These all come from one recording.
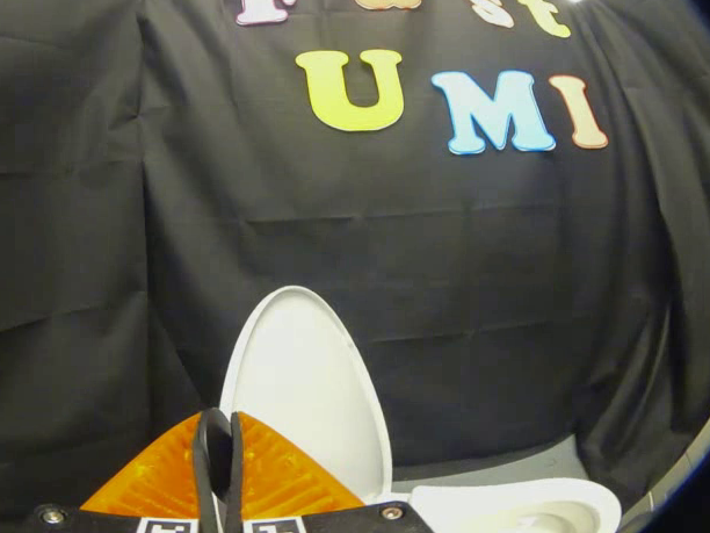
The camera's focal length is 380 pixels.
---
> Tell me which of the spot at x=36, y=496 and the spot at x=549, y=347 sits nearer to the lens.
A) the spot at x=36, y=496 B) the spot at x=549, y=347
A) the spot at x=36, y=496
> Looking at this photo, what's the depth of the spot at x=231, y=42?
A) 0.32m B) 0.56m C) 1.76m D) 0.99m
D) 0.99m
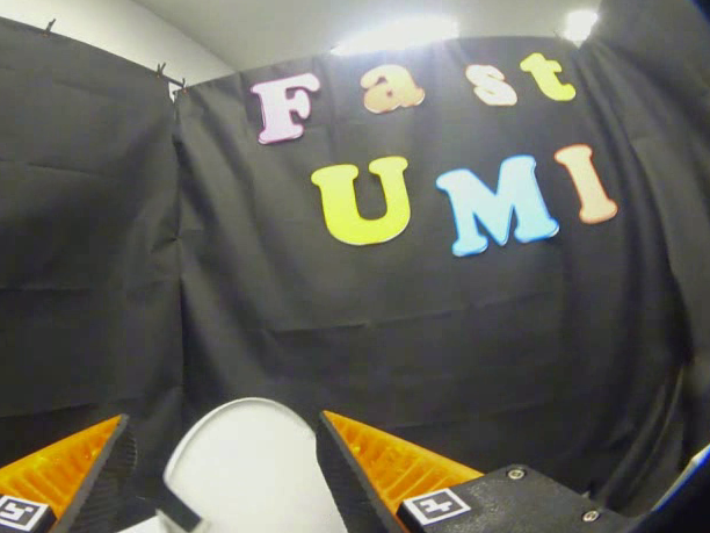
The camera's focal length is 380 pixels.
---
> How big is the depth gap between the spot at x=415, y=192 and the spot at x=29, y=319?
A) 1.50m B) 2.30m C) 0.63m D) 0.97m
C) 0.63m
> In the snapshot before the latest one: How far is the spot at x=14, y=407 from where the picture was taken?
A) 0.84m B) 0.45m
B) 0.45m
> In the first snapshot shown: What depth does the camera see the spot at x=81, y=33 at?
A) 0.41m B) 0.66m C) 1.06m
B) 0.66m
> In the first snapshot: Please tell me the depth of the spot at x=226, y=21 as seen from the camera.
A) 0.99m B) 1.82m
A) 0.99m
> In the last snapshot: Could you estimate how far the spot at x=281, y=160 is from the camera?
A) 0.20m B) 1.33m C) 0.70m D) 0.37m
B) 1.33m
